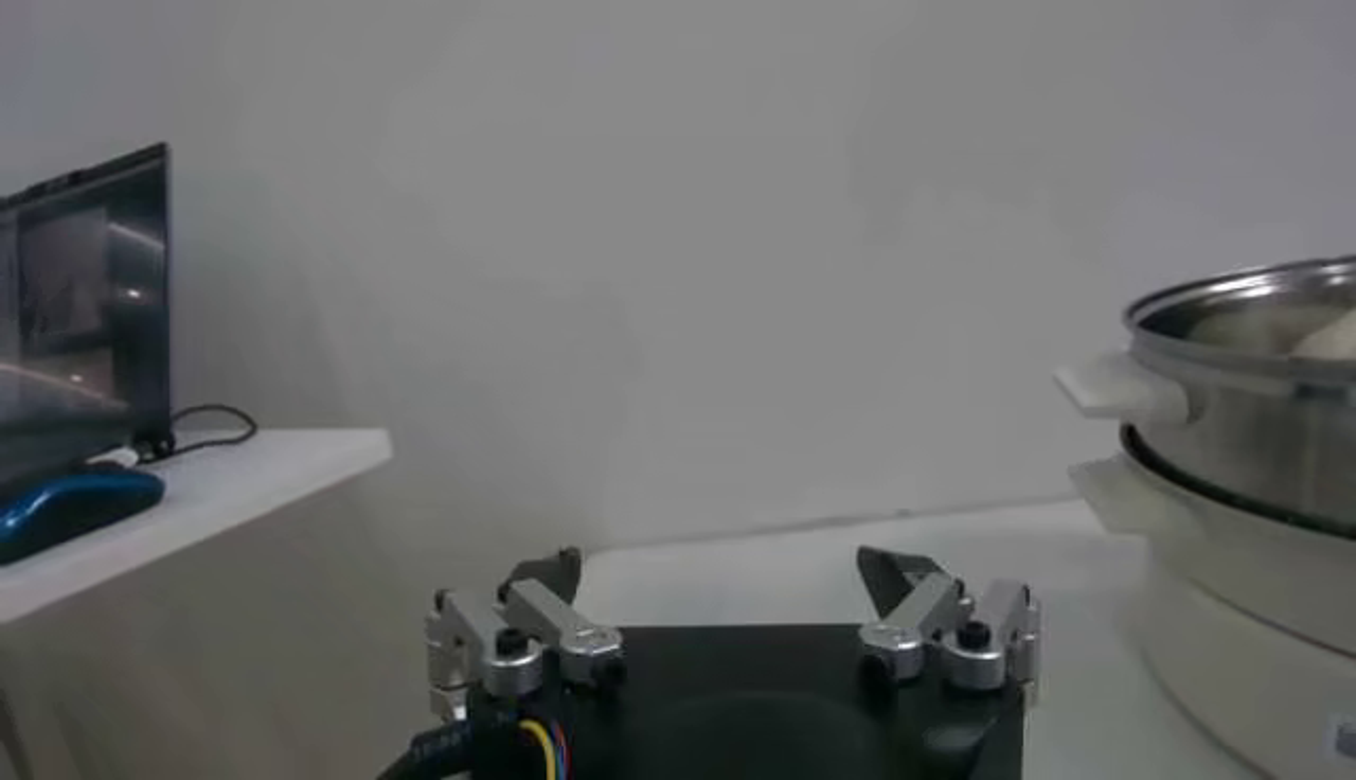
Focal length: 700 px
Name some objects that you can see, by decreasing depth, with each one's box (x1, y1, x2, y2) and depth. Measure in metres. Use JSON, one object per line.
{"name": "white shelf", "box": [0, 430, 392, 625], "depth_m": 0.408}
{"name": "blue computer mouse", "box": [0, 464, 165, 564], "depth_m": 0.336}
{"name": "white electric steamer pot", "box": [1057, 259, 1356, 780], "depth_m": 0.303}

